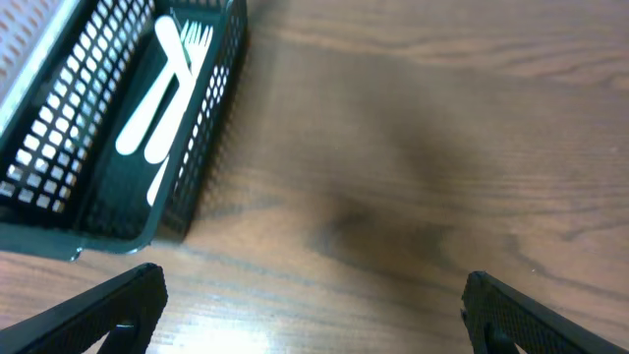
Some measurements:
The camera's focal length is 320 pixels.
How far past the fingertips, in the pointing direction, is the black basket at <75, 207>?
Roughly 166 millimetres
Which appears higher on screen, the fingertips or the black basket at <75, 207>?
The black basket at <75, 207>
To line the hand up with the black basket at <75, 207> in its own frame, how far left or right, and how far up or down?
Left 207 millimetres, down 69 millimetres
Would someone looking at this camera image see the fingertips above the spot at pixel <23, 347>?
Yes
